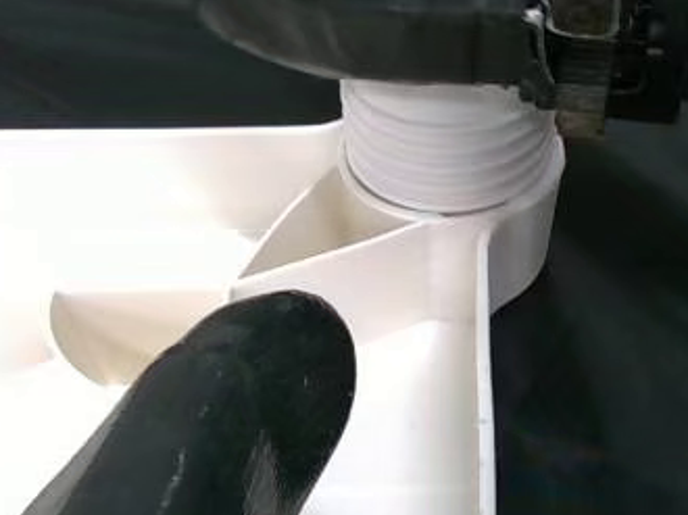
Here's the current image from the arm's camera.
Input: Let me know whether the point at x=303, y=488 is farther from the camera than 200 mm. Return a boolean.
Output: False
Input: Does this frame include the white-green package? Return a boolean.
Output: False
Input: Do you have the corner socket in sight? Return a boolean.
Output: True
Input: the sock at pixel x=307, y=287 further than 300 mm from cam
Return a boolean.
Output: I don't see any sock in this image.
